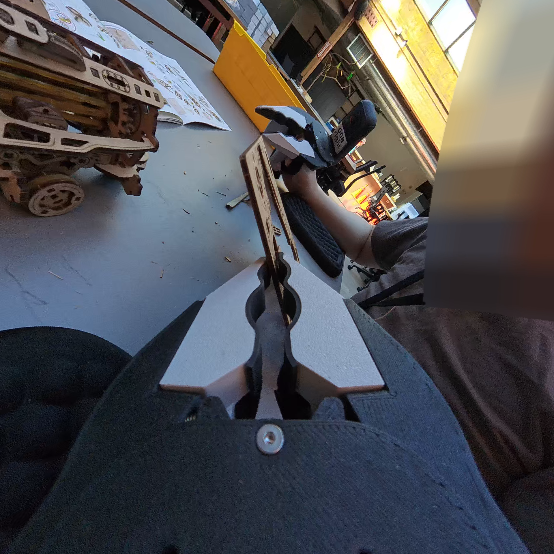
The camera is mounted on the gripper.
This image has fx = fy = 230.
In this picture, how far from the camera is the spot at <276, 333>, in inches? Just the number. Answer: 9.0
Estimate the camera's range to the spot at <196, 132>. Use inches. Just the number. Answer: 12.8
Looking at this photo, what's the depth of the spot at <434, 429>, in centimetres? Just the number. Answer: 5.5
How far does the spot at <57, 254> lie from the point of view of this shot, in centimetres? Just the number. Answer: 12.7
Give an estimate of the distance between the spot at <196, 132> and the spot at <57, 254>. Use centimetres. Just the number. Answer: 27.5
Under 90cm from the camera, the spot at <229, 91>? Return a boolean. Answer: True
